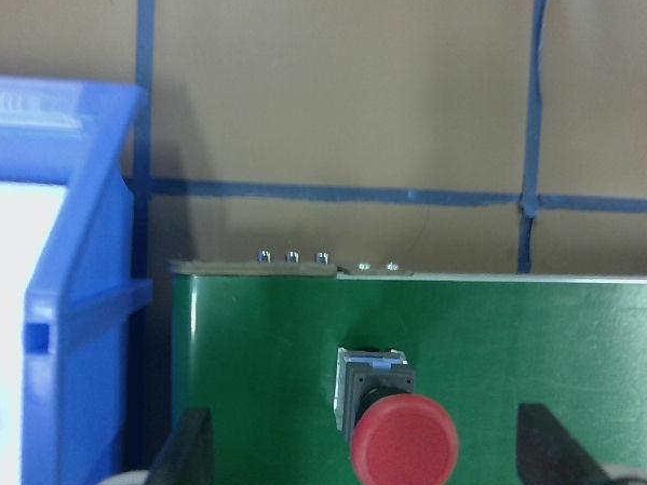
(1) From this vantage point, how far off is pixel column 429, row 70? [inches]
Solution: Estimated at 12.4 in.
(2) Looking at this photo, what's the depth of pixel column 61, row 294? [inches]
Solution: Roughly 6.5 in from the viewpoint.
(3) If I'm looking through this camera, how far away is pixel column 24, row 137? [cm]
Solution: It's about 23.3 cm away.
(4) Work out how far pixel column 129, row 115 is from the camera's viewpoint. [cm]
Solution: The camera is 23.8 cm from pixel column 129, row 115.
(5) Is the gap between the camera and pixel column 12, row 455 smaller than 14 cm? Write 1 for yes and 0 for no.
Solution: 0
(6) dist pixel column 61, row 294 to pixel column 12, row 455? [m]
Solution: Close to 0.158 m.
